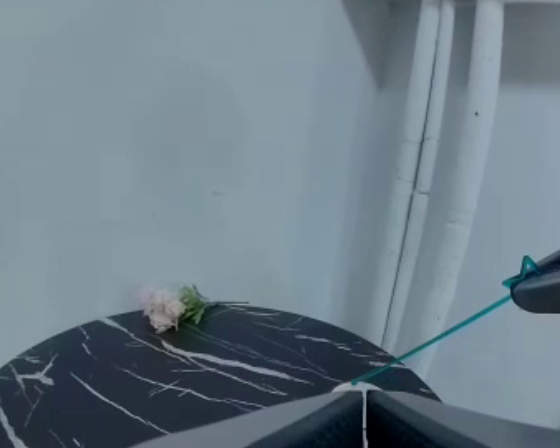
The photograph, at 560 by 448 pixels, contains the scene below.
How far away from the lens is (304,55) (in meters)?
0.843

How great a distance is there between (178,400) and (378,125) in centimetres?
118.3

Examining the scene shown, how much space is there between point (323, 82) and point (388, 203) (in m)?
0.525

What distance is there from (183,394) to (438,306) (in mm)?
680

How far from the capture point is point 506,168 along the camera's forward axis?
645 mm

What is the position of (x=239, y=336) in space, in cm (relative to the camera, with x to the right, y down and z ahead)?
(-10.4, 25.2, 56.0)

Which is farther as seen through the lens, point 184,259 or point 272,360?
point 184,259

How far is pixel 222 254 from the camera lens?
2.580 ft

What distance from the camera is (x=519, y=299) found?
11.9cm

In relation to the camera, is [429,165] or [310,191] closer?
[429,165]

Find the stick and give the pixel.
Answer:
(448, 332)

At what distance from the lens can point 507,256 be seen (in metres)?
0.618

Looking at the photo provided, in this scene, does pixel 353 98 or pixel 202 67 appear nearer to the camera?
pixel 202 67

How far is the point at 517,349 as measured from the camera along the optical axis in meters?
0.538

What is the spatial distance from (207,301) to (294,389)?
0.459 meters

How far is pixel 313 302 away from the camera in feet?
3.419

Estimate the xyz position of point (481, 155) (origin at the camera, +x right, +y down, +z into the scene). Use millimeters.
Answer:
(537, -223, 551)

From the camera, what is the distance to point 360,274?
3.484ft
